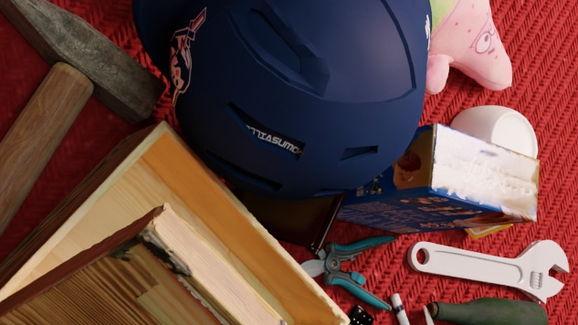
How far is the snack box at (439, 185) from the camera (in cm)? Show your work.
Endpoints: (338, 210), (538, 192)
Real size ≈ 21.1 cm
Apparent size = √((538 - 338)² + (210 - 192)²) = 201 px
Focal length ≈ 840 px
Distance from the camera = focal length · real size / apparent size = 840 · 21.1 / 201 = 88.2 cm
